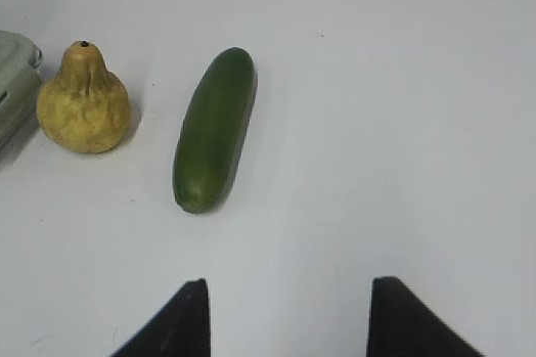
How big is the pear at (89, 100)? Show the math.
Real size ≈ 7.4 cm
Edges: (60, 146), (110, 70)
Size in the image = √((110 − 60)² + (146 − 70)²) = 91 px
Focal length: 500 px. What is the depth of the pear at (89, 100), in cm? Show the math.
Depth = focal length × real size ÷ size in the image = 500 × 7.4 ÷ 91 = 40.7 cm
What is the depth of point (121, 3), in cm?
55.8
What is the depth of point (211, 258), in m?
0.390
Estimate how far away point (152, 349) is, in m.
0.085
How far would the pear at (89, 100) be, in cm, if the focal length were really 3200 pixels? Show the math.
Depth = focal length × real size ÷ size in the image = 3200 × 7.4 ÷ 91 = 260.2 cm
